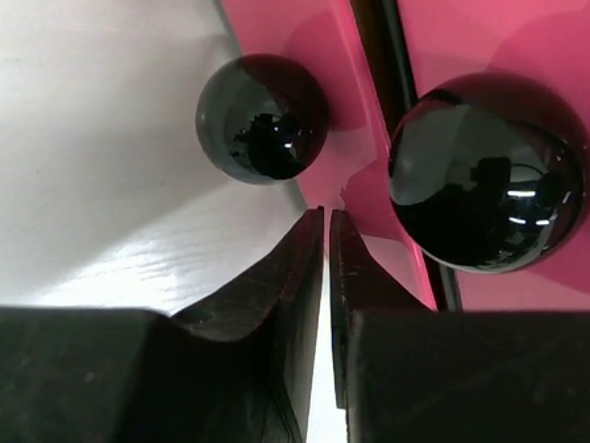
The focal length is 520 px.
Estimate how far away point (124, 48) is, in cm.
12.8
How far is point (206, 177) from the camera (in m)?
0.151
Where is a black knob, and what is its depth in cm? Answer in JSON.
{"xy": [262, 108], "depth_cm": 10.5}
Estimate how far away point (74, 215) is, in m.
0.129
